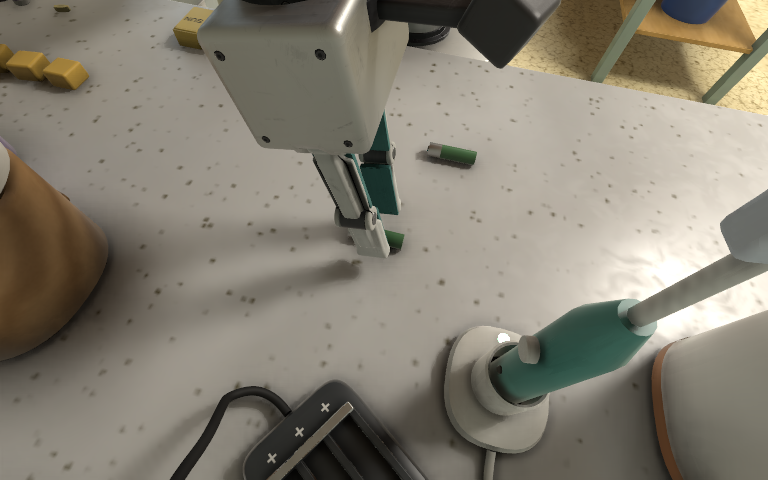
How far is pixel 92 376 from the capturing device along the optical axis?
0.863 feet

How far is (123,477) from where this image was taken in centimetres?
23.4

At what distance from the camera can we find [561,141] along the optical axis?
0.408m

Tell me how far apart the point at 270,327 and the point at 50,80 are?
38.6 centimetres

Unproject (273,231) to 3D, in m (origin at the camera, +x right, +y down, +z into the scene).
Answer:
(-0.100, -0.008, 0.331)

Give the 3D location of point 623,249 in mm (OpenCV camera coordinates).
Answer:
(223, 9, 340)

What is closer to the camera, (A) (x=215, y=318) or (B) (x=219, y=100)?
(A) (x=215, y=318)

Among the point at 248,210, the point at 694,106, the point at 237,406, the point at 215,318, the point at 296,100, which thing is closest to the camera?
the point at 296,100

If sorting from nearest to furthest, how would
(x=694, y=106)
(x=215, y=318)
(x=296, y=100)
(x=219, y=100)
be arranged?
(x=296, y=100), (x=215, y=318), (x=219, y=100), (x=694, y=106)

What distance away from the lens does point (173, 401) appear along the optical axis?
25.8cm

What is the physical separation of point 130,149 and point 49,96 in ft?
0.437

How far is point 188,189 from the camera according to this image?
13.75 inches

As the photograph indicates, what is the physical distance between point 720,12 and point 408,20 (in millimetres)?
2309

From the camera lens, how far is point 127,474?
0.772 ft

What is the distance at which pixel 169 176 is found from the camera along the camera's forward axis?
1.168 ft

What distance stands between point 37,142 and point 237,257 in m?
0.256

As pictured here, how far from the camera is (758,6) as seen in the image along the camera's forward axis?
221.0cm

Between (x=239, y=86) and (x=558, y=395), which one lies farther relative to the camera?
(x=558, y=395)

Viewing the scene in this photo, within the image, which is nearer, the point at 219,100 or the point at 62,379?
the point at 62,379

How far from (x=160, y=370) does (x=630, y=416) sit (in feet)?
1.135

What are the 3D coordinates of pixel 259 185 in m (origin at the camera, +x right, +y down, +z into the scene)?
(-0.121, -0.053, 0.356)

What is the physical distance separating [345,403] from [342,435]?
0.021 meters

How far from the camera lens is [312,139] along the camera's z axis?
168 millimetres
